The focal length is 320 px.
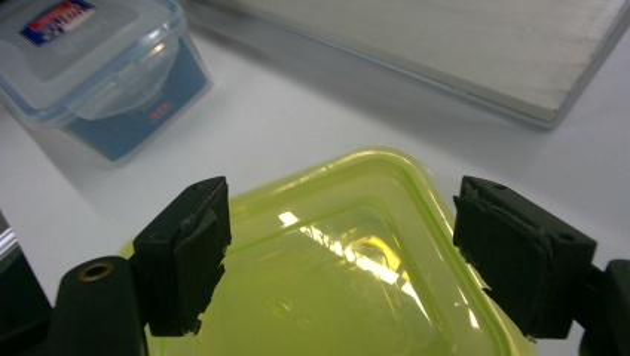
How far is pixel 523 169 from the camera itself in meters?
0.188

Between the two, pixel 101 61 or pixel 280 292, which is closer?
pixel 280 292

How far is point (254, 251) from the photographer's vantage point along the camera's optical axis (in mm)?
192

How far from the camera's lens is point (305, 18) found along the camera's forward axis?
0.284m

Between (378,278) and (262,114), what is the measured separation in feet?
0.487

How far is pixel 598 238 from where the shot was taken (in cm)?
16.2

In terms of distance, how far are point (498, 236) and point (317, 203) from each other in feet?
0.430

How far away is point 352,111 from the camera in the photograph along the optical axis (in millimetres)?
235

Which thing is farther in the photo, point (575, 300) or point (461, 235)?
point (461, 235)

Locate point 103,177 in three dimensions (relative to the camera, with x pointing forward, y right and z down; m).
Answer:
(0.247, -0.162, 0.000)

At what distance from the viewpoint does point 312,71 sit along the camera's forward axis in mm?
264

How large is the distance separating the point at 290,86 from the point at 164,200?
0.129 m

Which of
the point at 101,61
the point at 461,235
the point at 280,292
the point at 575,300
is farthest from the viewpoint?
the point at 101,61

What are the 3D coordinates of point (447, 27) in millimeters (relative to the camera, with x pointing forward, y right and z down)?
(240, 100, -112)

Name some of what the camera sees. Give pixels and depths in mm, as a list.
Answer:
- translucent yellow-green square container (349, 273): 176 mm

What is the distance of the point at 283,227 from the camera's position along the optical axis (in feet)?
0.646

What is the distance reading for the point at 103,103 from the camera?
207 millimetres
